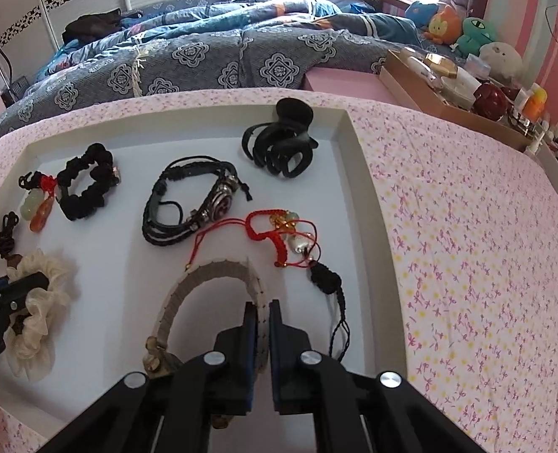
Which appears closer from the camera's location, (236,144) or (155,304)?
(155,304)

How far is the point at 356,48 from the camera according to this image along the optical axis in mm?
463

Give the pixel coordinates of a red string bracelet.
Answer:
(281, 234)

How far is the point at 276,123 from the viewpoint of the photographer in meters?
0.171

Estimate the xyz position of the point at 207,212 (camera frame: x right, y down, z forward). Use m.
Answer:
(-0.043, -0.009, 0.152)

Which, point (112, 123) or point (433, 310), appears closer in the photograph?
point (433, 310)

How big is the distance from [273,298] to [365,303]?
0.172ft

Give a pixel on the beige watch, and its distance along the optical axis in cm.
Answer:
[192, 284], 12.9 cm

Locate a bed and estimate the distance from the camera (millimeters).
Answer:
(197,58), 455 millimeters

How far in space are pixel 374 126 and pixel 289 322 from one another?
20.1cm

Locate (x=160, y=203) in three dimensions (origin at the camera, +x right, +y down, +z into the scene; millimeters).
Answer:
(-82, -17, 166)

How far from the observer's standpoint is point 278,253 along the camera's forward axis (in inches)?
5.85

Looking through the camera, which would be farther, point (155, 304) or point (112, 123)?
point (112, 123)

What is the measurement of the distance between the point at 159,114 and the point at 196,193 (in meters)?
0.080

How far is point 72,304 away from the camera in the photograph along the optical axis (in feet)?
0.410

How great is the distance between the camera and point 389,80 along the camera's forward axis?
17.93 inches

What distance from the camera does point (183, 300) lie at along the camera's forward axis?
0.441ft

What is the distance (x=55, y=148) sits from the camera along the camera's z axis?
0.604 ft

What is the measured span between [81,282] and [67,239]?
43mm

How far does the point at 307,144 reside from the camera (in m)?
0.171
